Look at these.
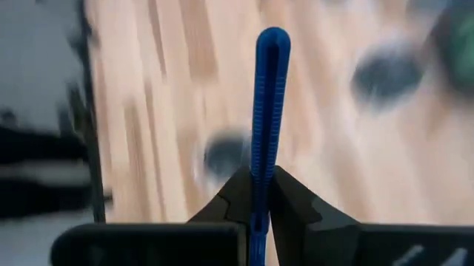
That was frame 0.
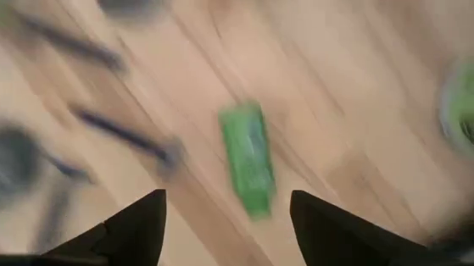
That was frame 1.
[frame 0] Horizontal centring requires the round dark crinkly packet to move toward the left.
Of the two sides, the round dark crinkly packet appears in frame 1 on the left.
